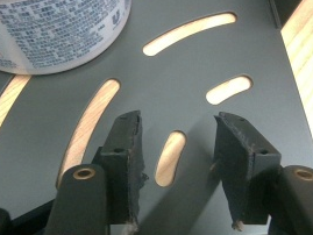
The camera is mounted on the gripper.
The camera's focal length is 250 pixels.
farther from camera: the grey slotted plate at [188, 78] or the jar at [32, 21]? The grey slotted plate.
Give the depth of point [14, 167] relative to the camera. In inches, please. 4.1 in.
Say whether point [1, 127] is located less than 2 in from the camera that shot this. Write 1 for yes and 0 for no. 0
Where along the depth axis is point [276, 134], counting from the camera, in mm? 116 mm.
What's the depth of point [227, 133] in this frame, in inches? 3.3 in.
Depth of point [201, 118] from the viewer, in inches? 4.6 in.
